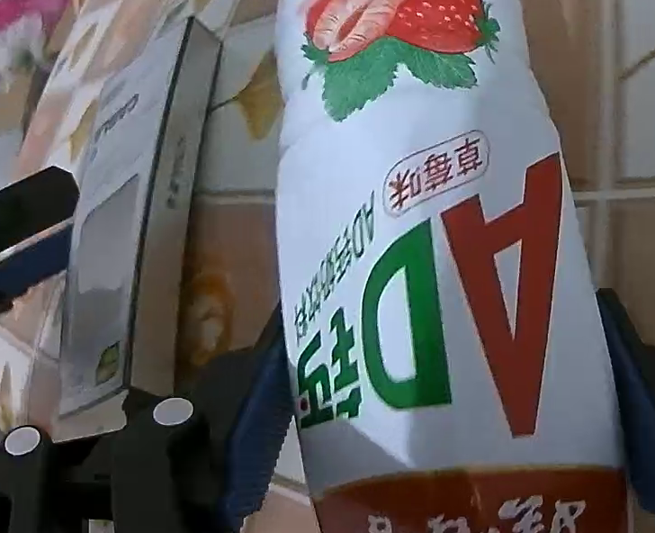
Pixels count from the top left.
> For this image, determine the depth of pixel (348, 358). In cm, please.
8.3 centimeters from the camera.
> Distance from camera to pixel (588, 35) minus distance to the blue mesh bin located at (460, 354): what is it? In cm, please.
I can't tell, because I don't see any blue mesh bin.
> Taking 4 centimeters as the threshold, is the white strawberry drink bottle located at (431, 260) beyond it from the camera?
Yes.
